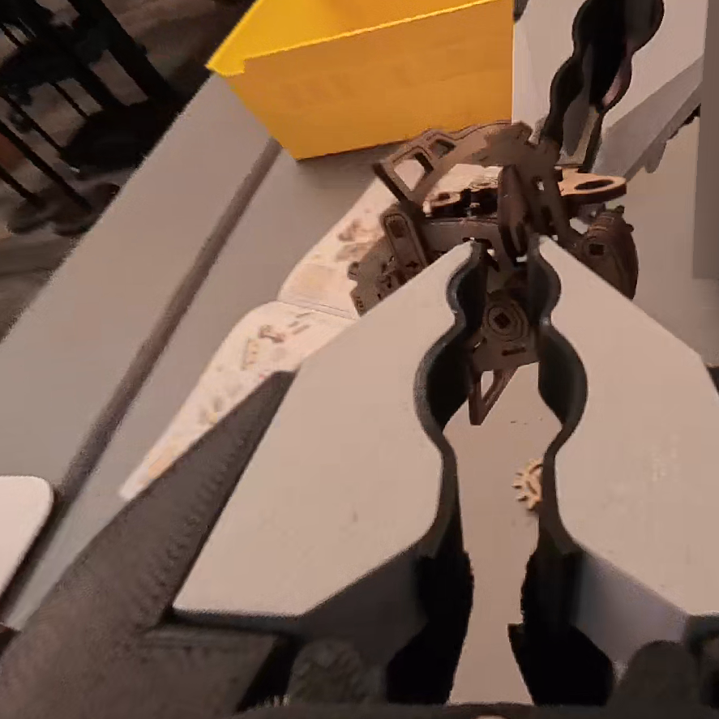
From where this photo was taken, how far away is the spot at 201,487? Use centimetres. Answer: 8.6 centimetres, roughly.
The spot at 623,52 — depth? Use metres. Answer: Somewhere near 0.217 metres.
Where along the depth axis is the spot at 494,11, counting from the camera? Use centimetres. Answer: Around 39.9 centimetres.
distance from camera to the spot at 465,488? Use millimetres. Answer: Looks like 320 millimetres.
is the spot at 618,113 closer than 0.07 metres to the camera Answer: Nope
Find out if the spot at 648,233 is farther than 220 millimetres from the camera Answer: Yep
